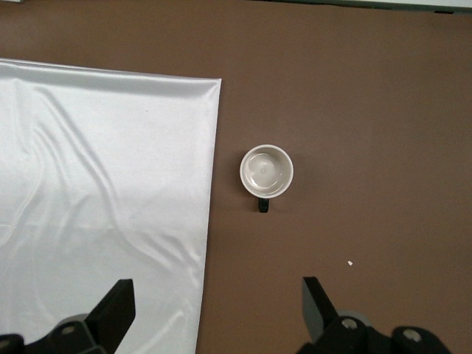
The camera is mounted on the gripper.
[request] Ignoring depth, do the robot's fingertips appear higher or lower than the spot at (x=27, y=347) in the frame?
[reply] Higher
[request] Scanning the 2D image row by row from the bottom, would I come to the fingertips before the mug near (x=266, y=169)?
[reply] Yes
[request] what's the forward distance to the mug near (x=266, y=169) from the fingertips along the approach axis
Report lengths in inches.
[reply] 16.8 in
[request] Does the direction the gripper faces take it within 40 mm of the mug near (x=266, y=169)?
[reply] No
